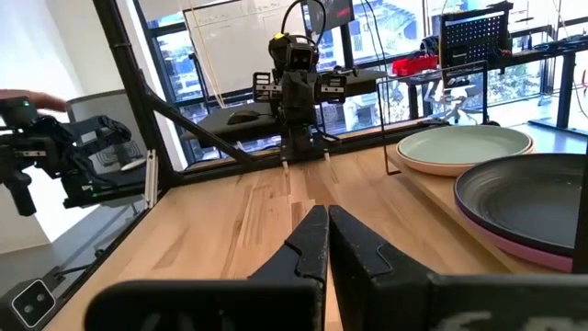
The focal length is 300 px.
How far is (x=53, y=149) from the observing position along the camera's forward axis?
64.7 centimetres

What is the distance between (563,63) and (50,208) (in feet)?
14.866

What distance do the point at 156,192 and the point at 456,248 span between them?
637mm

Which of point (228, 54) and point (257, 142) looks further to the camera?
point (228, 54)

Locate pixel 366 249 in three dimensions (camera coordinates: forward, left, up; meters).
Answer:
(0.071, -0.016, -0.020)

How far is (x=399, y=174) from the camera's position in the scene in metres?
0.580

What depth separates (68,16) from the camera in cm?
276.9

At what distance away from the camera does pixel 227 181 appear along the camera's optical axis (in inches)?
28.62

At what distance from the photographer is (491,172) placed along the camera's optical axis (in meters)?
0.353

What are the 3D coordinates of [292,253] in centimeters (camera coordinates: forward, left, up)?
(6.9, 0.2, -2.0)

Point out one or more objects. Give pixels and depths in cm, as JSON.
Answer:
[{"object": "pink plate", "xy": [432, 165], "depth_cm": 41.9}]

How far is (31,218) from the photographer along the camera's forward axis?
2.365m

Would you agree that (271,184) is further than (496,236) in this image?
Yes

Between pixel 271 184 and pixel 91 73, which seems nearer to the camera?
pixel 271 184

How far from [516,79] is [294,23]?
2607 mm

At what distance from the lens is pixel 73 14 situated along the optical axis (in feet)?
9.081

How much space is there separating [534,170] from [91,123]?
1.004m

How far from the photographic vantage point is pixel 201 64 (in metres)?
3.005
